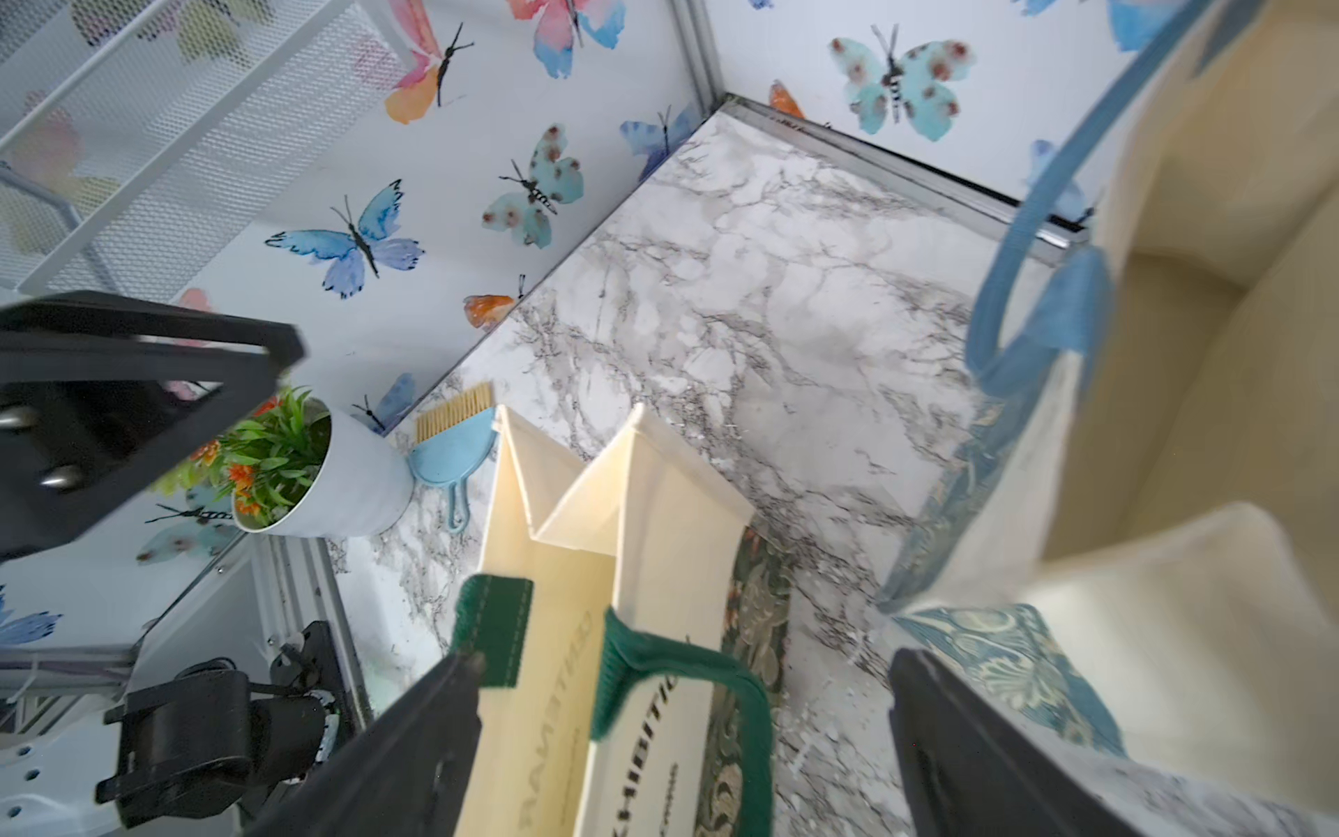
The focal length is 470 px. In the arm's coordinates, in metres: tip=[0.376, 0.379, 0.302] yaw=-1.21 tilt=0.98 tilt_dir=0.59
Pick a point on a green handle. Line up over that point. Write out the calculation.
Green handle: at (674, 667)
Spot straight below the gripper: (800, 681)
Error right in the image ≈ -0.026 m
Error up in the image ≈ 0.005 m
Image right, in the arm's axes = (cos(yaw), sin(yaw)) = (cos(-1.21), sin(-1.21)) = (0.353, -0.936)
Image up, in the arm's axes = (-sin(yaw), cos(yaw)) = (0.936, 0.353)
Move = error right × image right + error up × image up = -0.026 × (0.353, -0.936) + 0.005 × (0.936, 0.353) = (-0.004, 0.026) m
Target = tip + move = (0.376, 0.379) + (-0.004, 0.026) = (0.372, 0.405) m
Distance to move = √((-0.004)² + 0.026²) = 0.026 m
Already lined up (within 0.02 m)? 0.026 ≥ 0.02, so no
